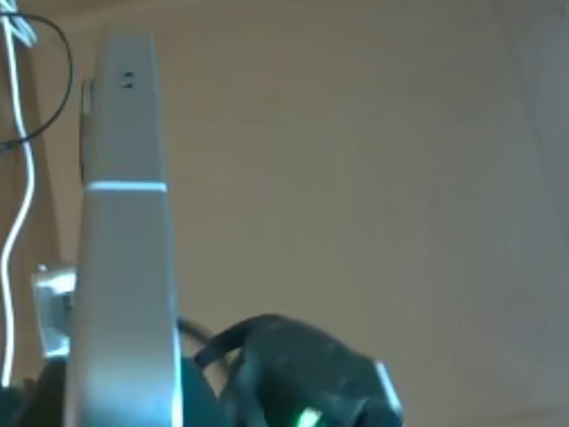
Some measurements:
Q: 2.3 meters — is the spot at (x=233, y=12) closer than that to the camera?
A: yes
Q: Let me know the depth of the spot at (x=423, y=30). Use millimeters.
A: 1002 millimeters
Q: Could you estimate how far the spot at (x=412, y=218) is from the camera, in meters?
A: 0.991 meters
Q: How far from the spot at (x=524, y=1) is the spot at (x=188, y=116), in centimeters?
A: 45.6 centimeters
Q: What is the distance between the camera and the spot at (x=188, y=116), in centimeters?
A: 99.7 centimeters
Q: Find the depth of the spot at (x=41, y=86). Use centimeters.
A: 98.8 centimeters
